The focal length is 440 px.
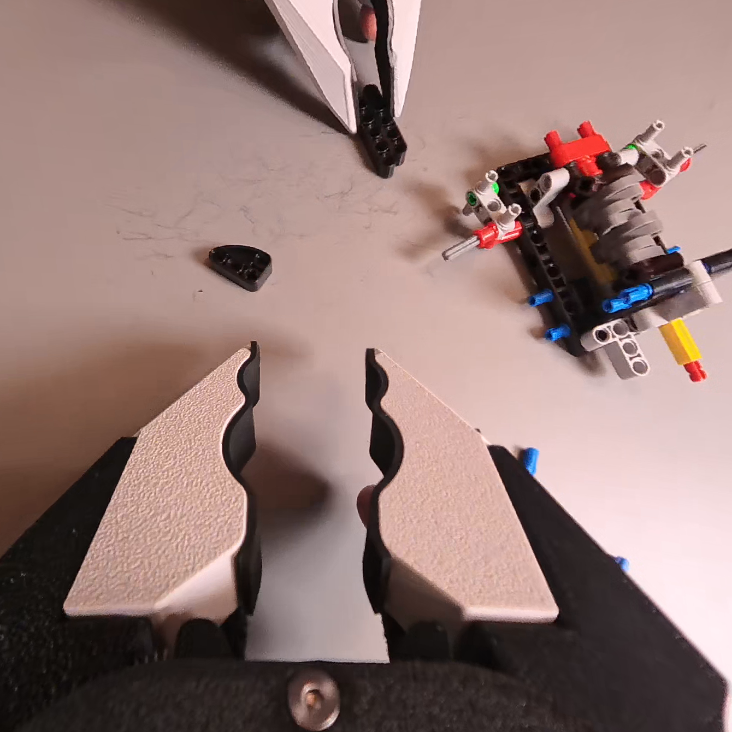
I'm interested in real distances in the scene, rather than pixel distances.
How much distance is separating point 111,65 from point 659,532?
0.310m

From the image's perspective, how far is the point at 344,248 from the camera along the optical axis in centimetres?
19.4

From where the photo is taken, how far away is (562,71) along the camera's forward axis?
0.794 feet

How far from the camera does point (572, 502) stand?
177 mm

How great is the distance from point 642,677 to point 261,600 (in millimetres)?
123

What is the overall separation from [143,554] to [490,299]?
0.554ft

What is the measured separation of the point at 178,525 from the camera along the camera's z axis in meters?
0.070

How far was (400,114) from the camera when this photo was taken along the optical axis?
0.212 meters

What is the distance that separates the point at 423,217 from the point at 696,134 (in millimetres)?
146

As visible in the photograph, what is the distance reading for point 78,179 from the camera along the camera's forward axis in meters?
0.184

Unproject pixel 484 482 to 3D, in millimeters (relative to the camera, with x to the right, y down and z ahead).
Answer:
(22, 23, 86)

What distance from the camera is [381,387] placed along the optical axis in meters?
0.117

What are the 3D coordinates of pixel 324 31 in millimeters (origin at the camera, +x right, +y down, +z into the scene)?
(-18, -129, 179)

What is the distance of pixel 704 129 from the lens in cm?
24.4

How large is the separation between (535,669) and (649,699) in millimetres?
13

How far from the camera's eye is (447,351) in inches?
7.38

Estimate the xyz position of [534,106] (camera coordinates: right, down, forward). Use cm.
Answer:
(7.8, -12.4, 23.3)
